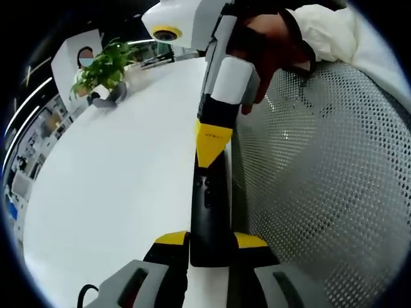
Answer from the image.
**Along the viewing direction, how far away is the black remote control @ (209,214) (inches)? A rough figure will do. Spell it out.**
five inches

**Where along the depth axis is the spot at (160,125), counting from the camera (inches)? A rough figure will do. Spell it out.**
ten inches

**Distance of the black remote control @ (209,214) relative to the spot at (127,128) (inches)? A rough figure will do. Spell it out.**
eleven inches

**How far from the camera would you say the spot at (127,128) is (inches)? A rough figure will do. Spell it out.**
eleven inches

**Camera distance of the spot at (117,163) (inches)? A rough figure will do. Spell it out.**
eight inches

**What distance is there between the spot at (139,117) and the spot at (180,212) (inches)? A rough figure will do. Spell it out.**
eleven inches

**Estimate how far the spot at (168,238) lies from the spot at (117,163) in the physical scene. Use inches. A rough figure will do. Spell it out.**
seven inches

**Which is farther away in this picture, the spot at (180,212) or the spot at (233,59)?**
the spot at (180,212)

